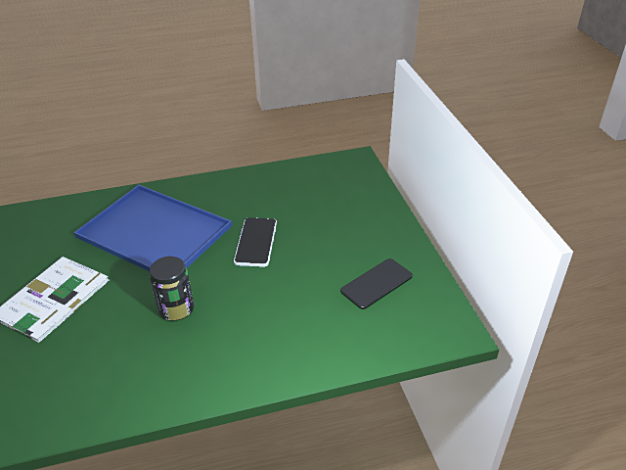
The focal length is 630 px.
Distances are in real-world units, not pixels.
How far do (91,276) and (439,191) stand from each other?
2.511ft

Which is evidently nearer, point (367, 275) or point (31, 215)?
point (367, 275)

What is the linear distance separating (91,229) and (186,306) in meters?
0.365

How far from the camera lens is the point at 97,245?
53.21 inches

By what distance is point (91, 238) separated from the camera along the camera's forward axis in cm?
137.6

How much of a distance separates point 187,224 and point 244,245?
0.154 m

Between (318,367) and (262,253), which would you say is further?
(262,253)

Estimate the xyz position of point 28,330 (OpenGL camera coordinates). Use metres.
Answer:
(-0.525, -0.176, -1.168)

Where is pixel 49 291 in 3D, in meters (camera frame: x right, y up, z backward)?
(-0.519, -0.111, -1.244)

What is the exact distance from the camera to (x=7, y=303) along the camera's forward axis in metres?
1.221

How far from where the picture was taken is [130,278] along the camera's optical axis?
128.4 cm

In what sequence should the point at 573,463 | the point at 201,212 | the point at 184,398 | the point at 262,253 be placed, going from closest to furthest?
the point at 184,398 < the point at 262,253 < the point at 201,212 < the point at 573,463

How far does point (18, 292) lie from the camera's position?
125.8 cm

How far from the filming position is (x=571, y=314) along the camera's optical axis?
7.216 ft

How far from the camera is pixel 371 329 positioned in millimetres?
1174

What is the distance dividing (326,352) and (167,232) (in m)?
0.477

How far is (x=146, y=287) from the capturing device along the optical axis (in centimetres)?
126.4

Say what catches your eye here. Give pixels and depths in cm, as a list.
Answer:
- phone (376, 283): 125.4 cm
- jar (171, 288): 113.3 cm
- tray (153, 228): 139.9 cm
- book (51, 299): 122.8 cm
